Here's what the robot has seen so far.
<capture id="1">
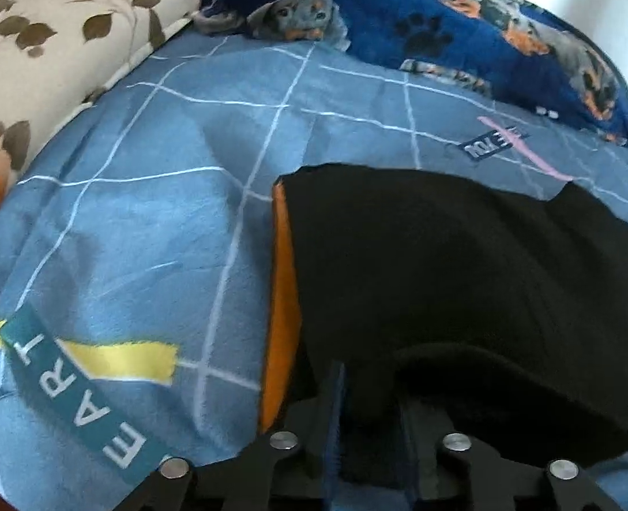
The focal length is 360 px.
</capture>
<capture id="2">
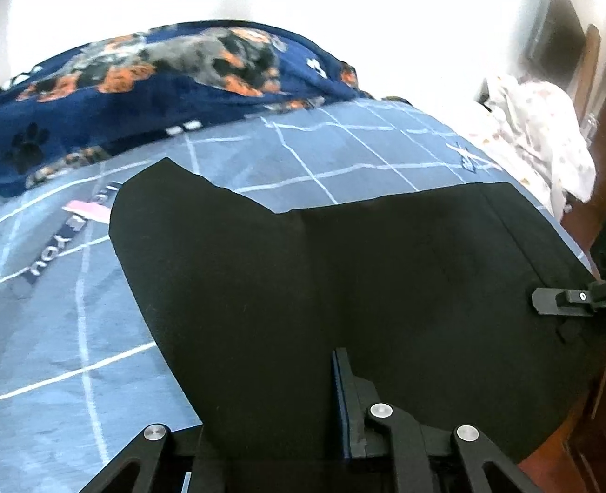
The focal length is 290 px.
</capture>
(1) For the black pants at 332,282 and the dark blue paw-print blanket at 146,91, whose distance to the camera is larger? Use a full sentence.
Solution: As for the black pants at 332,282 and the dark blue paw-print blanket at 146,91, the farther away is the dark blue paw-print blanket.
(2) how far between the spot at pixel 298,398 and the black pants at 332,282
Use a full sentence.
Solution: The vector from the spot at pixel 298,398 to the black pants at 332,282 has a length of 2.5 in.
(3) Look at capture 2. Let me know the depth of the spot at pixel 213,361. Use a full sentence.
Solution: The spot at pixel 213,361 lies at roughly 3.8 in from the camera.
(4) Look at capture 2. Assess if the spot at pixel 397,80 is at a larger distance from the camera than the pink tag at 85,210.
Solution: Yes
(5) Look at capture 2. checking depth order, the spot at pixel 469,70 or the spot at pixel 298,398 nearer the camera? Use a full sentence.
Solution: Comparing how far the spot at pixel 469,70 and the spot at pixel 298,398 are from the camera, the nearer is the spot at pixel 298,398.
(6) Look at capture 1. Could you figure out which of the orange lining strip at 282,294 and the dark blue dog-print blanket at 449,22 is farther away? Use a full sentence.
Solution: Measured from the camera, the farther of the orange lining strip at 282,294 and the dark blue dog-print blanket at 449,22 is the dark blue dog-print blanket.
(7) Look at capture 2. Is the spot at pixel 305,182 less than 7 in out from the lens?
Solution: No
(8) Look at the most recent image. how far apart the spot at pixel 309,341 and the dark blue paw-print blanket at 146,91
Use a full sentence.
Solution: In the real scene, the spot at pixel 309,341 and the dark blue paw-print blanket at 146,91 are separated by 14.7 in, point to point.
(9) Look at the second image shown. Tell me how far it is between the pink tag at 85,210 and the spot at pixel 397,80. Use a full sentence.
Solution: A straight line from the pink tag at 85,210 to the spot at pixel 397,80 would be 32.9 in long.
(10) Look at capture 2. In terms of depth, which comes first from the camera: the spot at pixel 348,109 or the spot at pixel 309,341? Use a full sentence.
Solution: For the spot at pixel 348,109 versus the spot at pixel 309,341, closer to the camera is the spot at pixel 309,341.
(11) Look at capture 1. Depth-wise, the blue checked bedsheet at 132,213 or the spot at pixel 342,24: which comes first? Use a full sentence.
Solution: Of the two, the blue checked bedsheet at 132,213 and the spot at pixel 342,24, the one nearest the camera is the blue checked bedsheet at 132,213.
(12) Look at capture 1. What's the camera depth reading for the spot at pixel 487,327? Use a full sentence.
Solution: Relative to the camera, the spot at pixel 487,327 sits at a depth of 5.9 in.
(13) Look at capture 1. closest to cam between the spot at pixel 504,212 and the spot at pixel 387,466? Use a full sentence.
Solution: Of the two, the spot at pixel 504,212 and the spot at pixel 387,466, the one nearest the camera is the spot at pixel 387,466.
